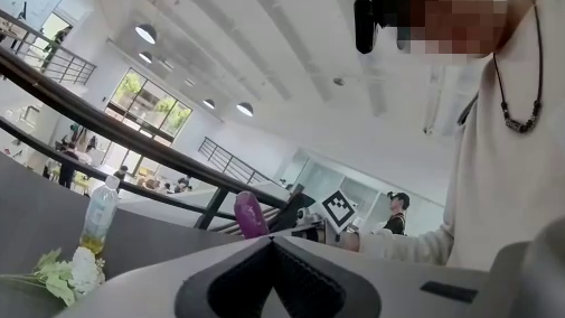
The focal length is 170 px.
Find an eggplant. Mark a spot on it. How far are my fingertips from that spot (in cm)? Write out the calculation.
Where the fingertips would meet: pixel (284, 232), depth ≈ 11.0 cm
Eggplant: pixel (248, 214), depth ≈ 26.4 cm
Forward = object depth − fingertip depth = 26.4 − 11.0 = 15.4 cm
Right of the fingertips ≈ -4.6 cm
Down from the fingertips ≈ 4.3 cm
Total distance = √(forward² + right² + down²) = √(15.4² + (-4.6)² + 4.3²) = 16.6 cm
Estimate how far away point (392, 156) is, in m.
3.138
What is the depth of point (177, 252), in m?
0.508
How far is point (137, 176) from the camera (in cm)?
603.2
